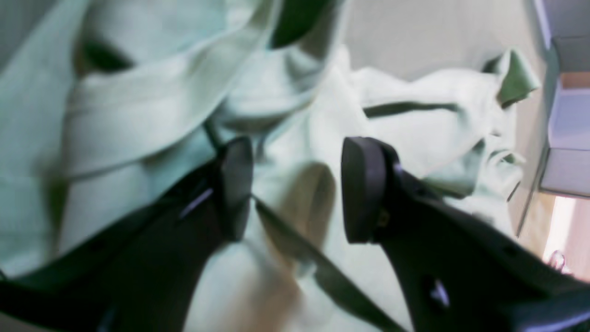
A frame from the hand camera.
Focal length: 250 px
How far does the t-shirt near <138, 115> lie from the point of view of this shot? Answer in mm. It's roughly 98 millimetres from the lens.
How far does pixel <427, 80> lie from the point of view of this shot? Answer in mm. It's roughly 215 millimetres from the lens.
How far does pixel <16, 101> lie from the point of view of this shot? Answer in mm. It's roughly 80 millimetres from the lens.
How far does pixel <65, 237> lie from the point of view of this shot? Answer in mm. It's roughly 89 millimetres from the lens.
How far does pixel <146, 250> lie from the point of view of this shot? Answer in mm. It's roughly 60 millimetres from the lens.
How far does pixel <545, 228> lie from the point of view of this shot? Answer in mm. It's roughly 576 millimetres from the lens.
